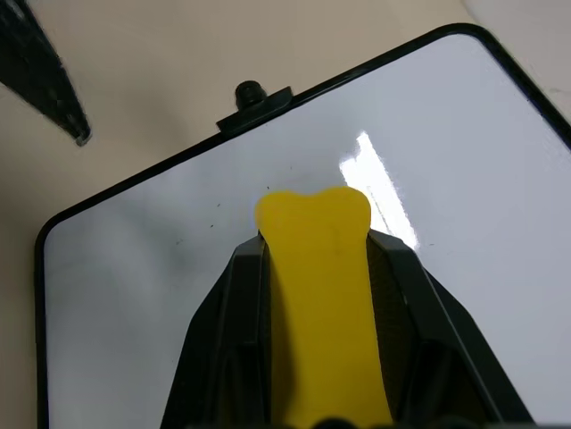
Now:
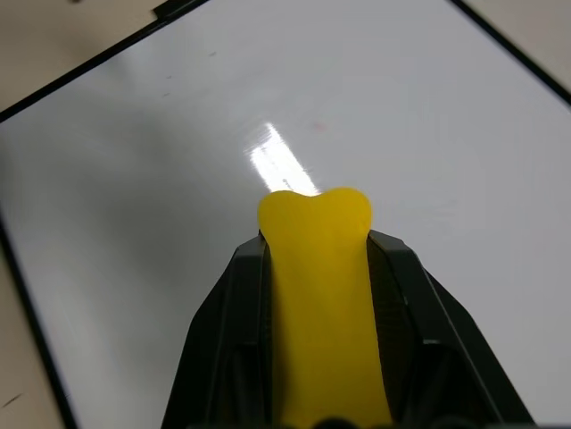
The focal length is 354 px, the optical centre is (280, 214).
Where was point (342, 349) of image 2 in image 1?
moved
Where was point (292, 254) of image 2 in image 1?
moved
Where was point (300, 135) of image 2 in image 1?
hidden
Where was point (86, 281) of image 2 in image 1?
[69, 393]
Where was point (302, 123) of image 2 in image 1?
hidden
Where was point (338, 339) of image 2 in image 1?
moved
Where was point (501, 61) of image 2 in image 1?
out of view
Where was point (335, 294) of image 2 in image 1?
moved
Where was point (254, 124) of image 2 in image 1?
hidden
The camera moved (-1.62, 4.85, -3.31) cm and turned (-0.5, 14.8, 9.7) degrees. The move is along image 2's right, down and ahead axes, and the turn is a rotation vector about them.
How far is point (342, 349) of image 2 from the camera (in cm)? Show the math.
Same point in image 1: it moved, so can't triangulate
Estimated depth ≈ 8.4 cm
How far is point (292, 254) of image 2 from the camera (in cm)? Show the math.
Same point in image 1: it moved, so can't triangulate
Estimated depth ≈ 9.3 cm
